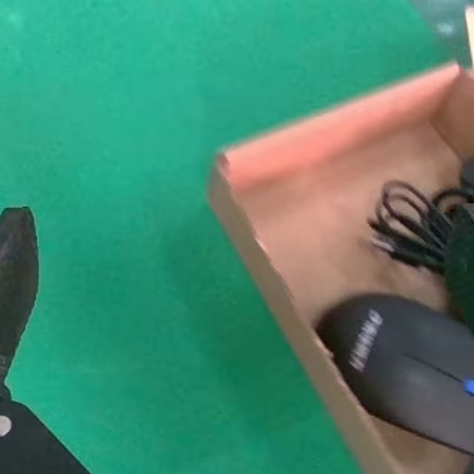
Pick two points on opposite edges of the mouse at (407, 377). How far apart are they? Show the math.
Physical span ≈ 6.1 cm
Edge pixels: (386, 421), (440, 313)
Span in the image = √((440 − 386)² + (421 − 313)²) = 121 px
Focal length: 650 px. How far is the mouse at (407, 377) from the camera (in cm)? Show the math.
Depth = focal length × physical span / span in the image = 650 × 6.1 / 121 = 32.8 cm
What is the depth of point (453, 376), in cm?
31.3
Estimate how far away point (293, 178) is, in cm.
38.8
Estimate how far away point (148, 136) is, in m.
0.394
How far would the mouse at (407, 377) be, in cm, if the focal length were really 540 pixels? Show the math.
Depth = focal length × physical span / span in the image = 540 × 6.1 / 121 = 27.2 cm
